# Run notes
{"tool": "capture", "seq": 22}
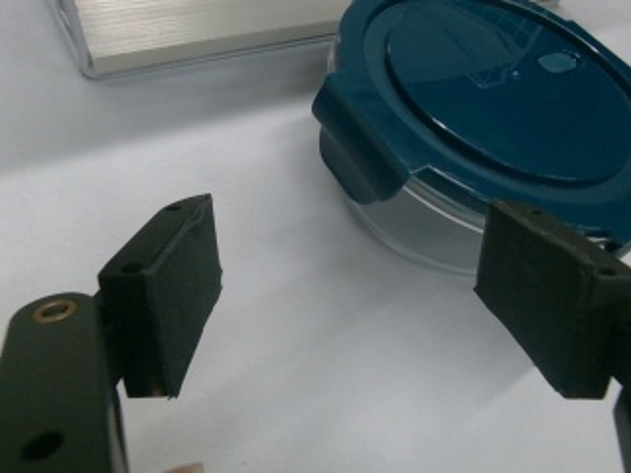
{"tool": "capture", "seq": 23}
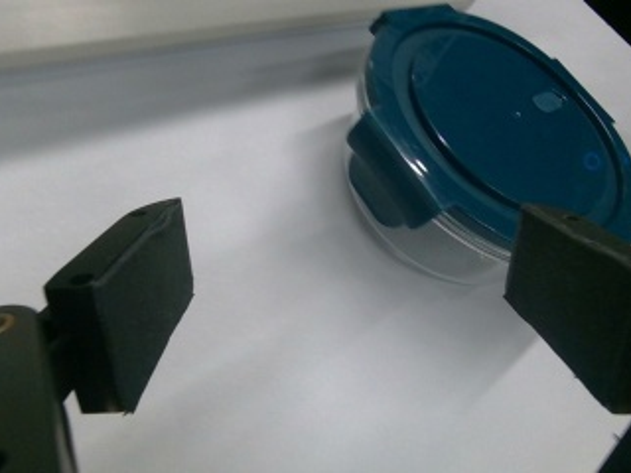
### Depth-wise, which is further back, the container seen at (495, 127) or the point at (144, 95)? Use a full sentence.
Between the container seen at (495, 127) and the point at (144, 95), the more distant from the lens is the point at (144, 95).

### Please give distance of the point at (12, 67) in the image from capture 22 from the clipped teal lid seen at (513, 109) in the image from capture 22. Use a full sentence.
The vector from the point at (12, 67) in the image from capture 22 to the clipped teal lid seen at (513, 109) in the image from capture 22 has a length of 23.1 cm.

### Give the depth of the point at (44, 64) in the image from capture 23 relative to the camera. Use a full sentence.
The z-distance from the camera to the point at (44, 64) in the image from capture 23 is 19.8 cm.

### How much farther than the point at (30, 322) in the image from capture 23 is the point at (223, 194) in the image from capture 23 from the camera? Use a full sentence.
The depth of the point at (223, 194) in the image from capture 23 exceeds that of the point at (30, 322) in the image from capture 23 by 13.6 cm.

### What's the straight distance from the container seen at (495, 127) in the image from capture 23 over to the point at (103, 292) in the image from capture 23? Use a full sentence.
The distance of the container seen at (495, 127) in the image from capture 23 from the point at (103, 292) in the image from capture 23 is about 17.1 cm.

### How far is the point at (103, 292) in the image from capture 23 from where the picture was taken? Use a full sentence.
Judging by eye, the point at (103, 292) in the image from capture 23 is 7.0 cm from the camera.

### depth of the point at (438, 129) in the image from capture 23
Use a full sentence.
The z-distance from the camera to the point at (438, 129) in the image from capture 23 is 17.0 cm.

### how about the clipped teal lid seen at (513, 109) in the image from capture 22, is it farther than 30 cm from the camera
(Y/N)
N

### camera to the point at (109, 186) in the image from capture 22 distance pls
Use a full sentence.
The scene depth at the point at (109, 186) in the image from capture 22 is 18.5 cm.

